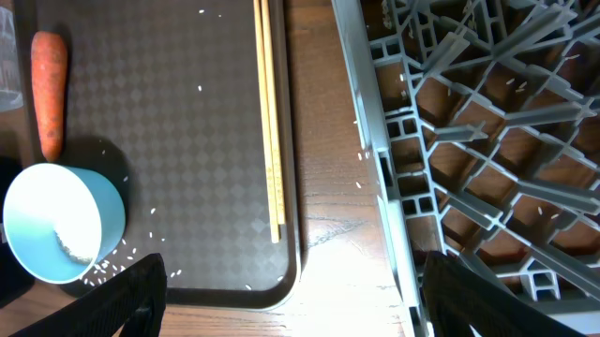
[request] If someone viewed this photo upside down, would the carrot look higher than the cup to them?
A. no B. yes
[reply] A. no
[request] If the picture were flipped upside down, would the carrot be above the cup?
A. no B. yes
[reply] A. no
